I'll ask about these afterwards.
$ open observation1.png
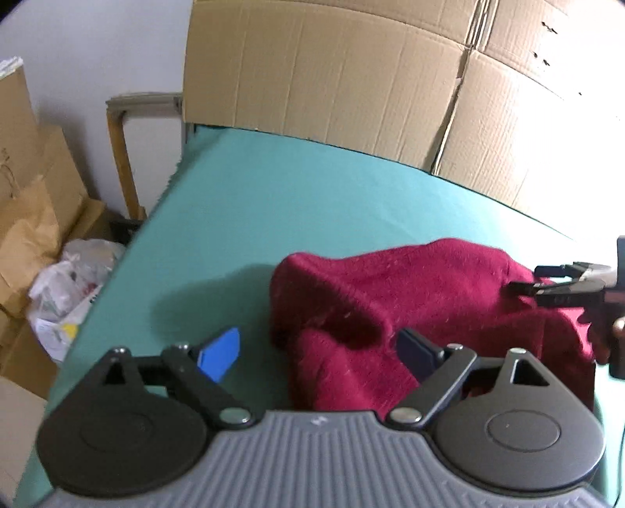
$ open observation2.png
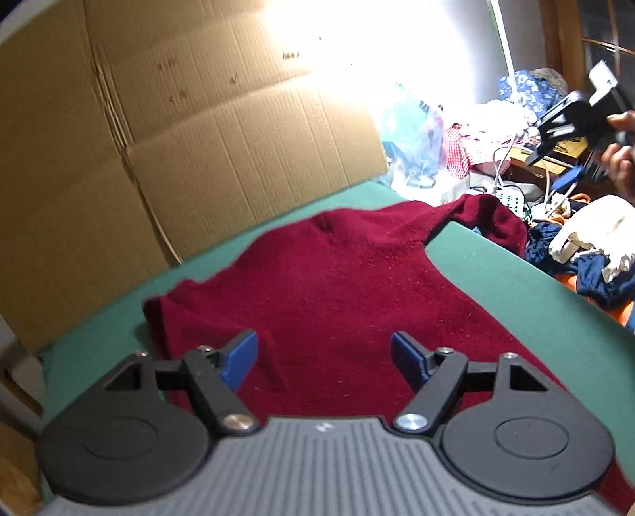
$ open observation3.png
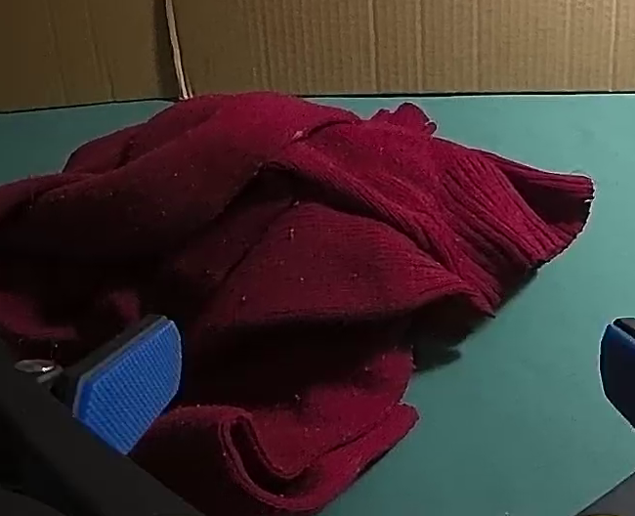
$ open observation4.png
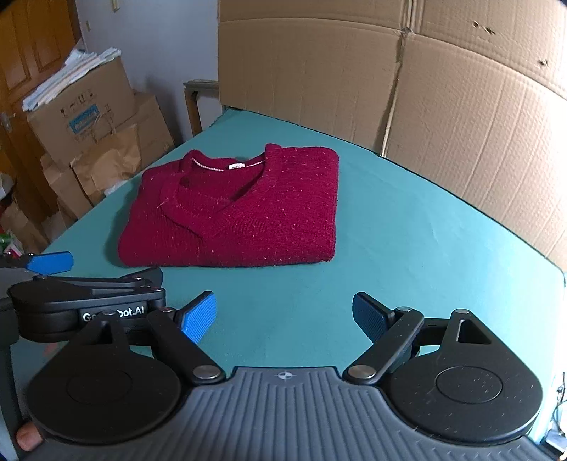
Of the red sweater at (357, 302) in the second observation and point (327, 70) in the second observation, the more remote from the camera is point (327, 70) in the second observation.
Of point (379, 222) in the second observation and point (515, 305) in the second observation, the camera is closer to point (515, 305) in the second observation.
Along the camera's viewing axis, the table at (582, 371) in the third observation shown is 350 mm out.
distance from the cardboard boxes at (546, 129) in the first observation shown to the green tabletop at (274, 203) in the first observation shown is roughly 467 mm
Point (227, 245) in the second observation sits 513 mm from the camera.
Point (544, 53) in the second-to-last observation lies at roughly 536 mm from the camera.
